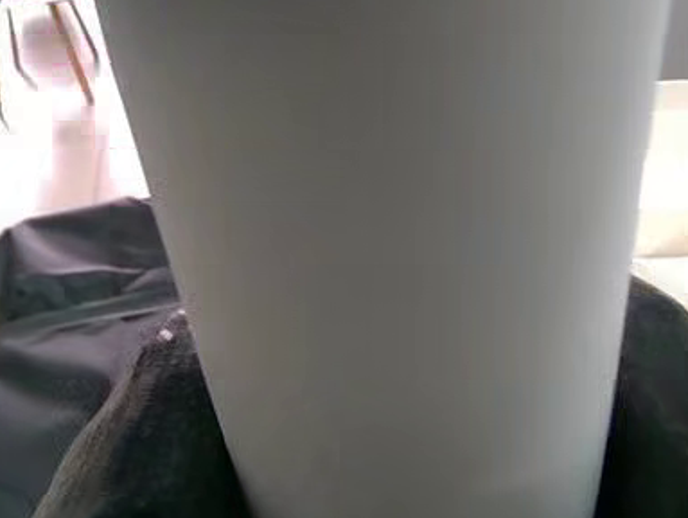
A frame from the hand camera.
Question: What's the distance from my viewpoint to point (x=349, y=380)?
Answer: Approx. 54 mm.

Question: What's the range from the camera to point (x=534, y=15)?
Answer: Approx. 48 mm.

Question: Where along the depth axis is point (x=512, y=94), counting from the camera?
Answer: Approx. 50 mm.

